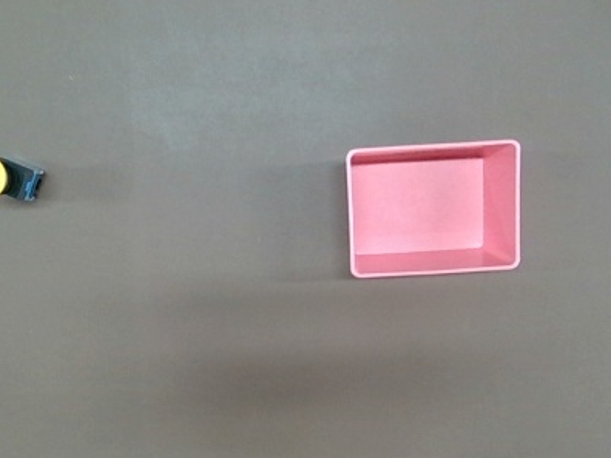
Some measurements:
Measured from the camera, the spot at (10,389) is twenty-three inches away.
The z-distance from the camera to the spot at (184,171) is twenty-two inches.
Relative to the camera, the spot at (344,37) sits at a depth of twenty-two inches.
